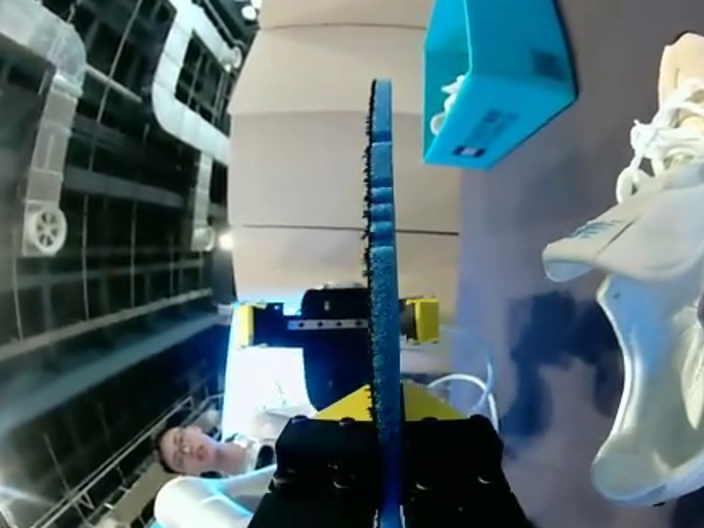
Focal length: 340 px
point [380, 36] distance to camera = 1.8 m
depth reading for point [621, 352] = 0.2 m
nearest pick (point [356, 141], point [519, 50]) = point [519, 50]
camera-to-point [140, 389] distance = 5.2 m
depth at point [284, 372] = 1.8 m
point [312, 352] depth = 0.3 m
